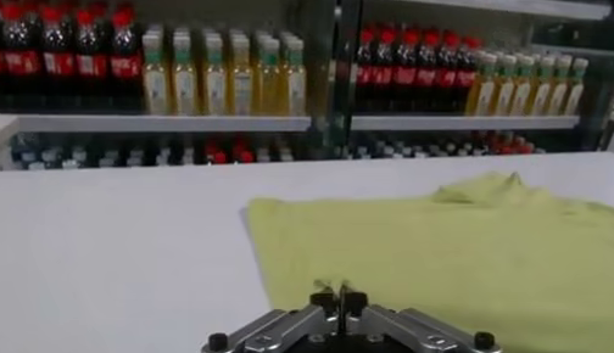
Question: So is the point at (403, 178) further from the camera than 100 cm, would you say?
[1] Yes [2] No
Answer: [2]

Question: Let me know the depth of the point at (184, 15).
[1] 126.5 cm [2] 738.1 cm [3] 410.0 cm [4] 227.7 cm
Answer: [1]

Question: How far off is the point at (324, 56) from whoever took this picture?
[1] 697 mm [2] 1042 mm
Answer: [2]

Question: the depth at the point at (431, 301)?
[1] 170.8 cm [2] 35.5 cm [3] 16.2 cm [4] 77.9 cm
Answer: [2]

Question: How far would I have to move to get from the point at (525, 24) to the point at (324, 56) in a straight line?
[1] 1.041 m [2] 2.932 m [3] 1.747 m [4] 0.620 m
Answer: [1]

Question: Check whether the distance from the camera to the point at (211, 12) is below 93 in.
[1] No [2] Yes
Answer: [2]

